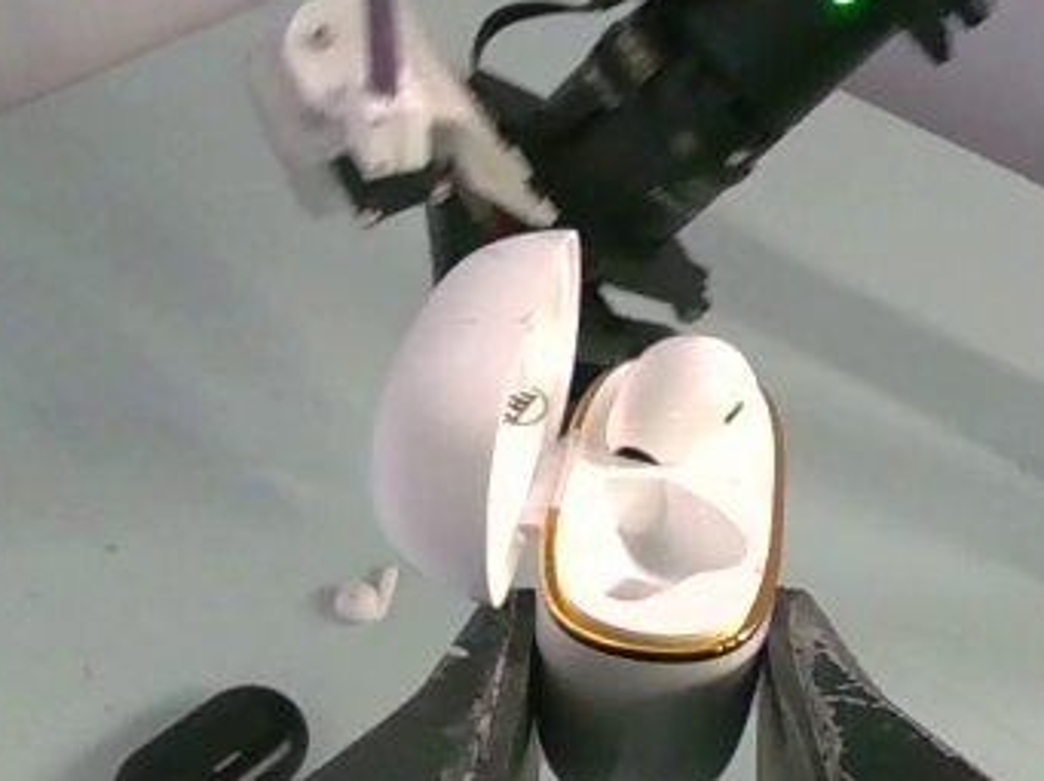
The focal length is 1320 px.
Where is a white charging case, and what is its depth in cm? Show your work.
Location: (500, 482)
Edge pixels: (444, 278), (747, 705)
Size in pixels = √((747 − 444)² + (705 − 278)²) = 524 px
Real size ≈ 5.0 cm
Distance = focal length × real size / size in pixels = 1320 × 5.0 / 524 = 12.6 cm
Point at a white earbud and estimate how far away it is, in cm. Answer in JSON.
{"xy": [365, 601], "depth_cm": 49.8}
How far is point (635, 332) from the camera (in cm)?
41.0
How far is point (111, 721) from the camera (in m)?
0.445
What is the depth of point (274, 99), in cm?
32.9
